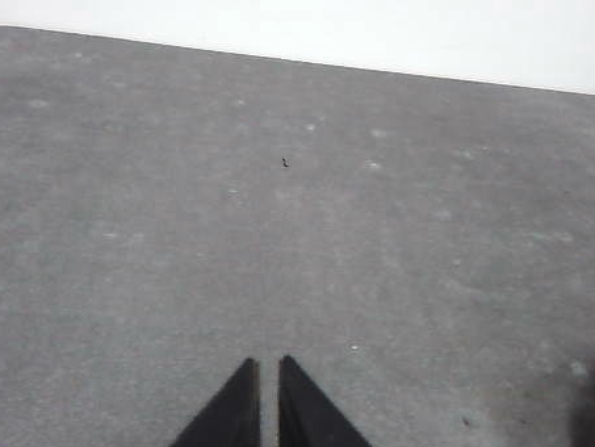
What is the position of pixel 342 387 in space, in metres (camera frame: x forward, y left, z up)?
(0.285, -0.021, -0.078)

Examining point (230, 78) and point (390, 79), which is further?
point (390, 79)

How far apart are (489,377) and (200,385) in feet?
0.48

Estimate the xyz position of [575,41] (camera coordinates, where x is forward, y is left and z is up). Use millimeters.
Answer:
(731, -330, 216)

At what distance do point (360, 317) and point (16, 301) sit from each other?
0.18m

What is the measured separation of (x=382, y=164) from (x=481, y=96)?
26.0cm

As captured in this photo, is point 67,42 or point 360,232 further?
point 67,42

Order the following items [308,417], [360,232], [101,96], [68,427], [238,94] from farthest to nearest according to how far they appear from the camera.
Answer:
[238,94] → [101,96] → [360,232] → [68,427] → [308,417]

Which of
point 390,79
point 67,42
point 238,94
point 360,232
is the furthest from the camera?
point 390,79

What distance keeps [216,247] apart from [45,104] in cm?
25.0

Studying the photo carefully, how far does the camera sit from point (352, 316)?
33.0 centimetres

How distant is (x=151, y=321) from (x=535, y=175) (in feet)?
1.22

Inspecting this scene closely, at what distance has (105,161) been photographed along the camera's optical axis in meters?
0.44

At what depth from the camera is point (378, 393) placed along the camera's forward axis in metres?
0.28

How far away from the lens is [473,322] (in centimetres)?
34.2

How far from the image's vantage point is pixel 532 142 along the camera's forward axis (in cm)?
59.8

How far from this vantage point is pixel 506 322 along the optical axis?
1.137 feet

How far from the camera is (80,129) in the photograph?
0.48 meters

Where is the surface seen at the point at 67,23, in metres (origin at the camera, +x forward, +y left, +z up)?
(0.676, 0.262, 0.229)

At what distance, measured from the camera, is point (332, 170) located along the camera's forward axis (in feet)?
1.58

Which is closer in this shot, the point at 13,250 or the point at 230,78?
the point at 13,250

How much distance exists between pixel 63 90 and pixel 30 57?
0.308 ft

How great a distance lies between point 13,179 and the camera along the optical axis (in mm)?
398
